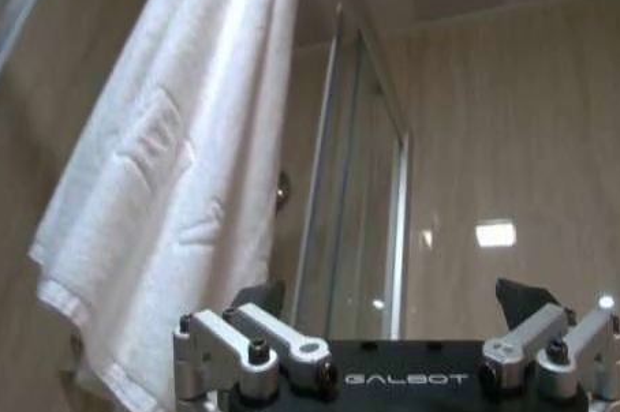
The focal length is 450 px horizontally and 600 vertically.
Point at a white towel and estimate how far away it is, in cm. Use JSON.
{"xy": [156, 227], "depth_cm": 48.8}
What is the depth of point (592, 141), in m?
1.215
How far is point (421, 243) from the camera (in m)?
1.243
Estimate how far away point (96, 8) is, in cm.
137.3
